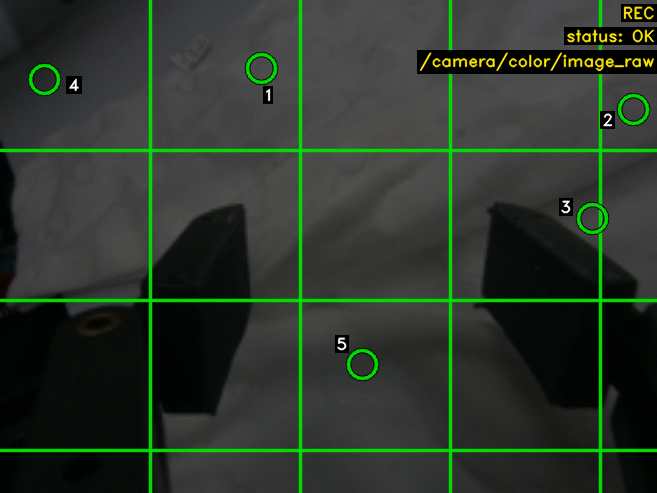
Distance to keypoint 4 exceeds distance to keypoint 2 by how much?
Roughly 0.165 m farther from the camera.
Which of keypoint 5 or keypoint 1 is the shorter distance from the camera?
Keypoint 5 is closer.
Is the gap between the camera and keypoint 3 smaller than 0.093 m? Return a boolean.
false
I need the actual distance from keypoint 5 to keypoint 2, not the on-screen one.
Roughly 0.103 m.
